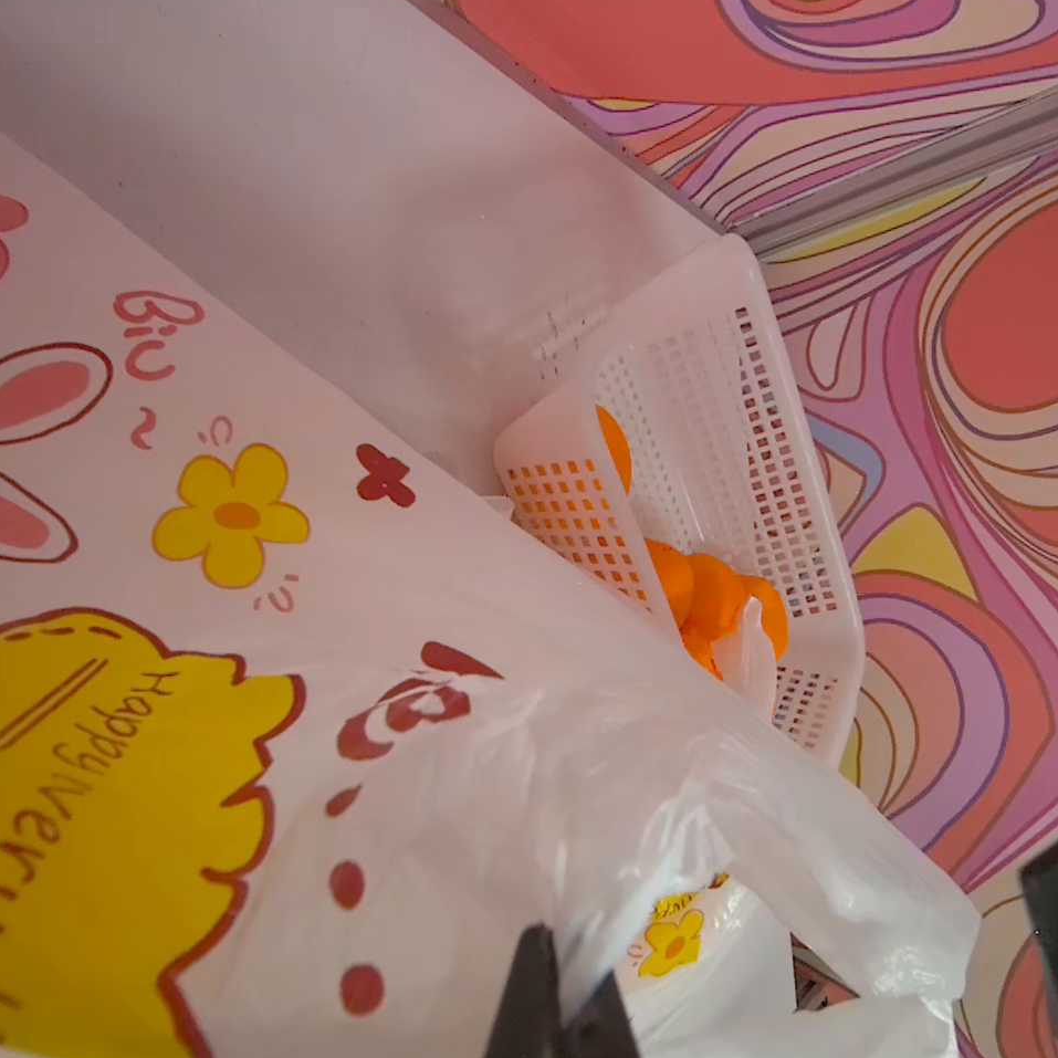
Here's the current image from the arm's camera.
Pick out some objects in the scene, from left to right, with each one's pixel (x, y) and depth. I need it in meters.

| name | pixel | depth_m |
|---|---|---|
| orange fruit | [674, 571] | 0.461 |
| white plastic basket | [678, 420] | 0.599 |
| orange fruit | [720, 595] | 0.506 |

